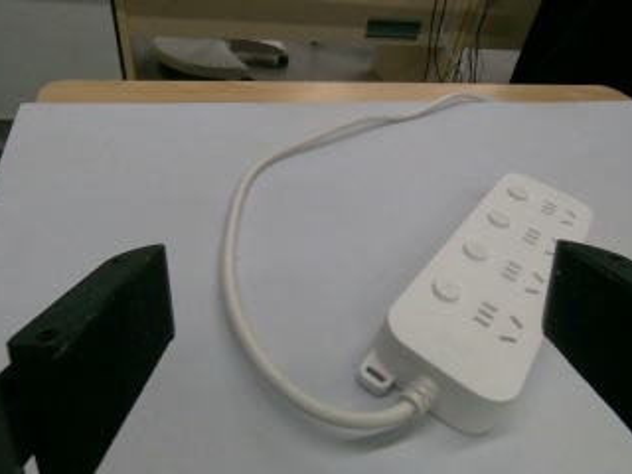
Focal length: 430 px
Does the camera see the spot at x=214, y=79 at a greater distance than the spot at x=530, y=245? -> yes
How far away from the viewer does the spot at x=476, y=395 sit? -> The camera is 7.2 inches from the spot at x=476, y=395.
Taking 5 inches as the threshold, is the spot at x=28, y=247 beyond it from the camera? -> yes
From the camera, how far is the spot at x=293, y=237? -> The camera is 11.1 inches from the spot at x=293, y=237.
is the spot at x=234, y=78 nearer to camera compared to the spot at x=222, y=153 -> no
